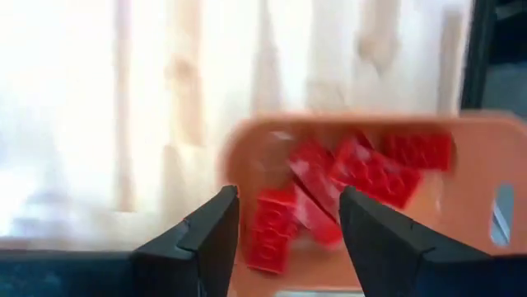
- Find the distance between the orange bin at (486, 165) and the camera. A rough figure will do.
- roughly 0.19 m
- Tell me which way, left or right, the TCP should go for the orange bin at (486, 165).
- right
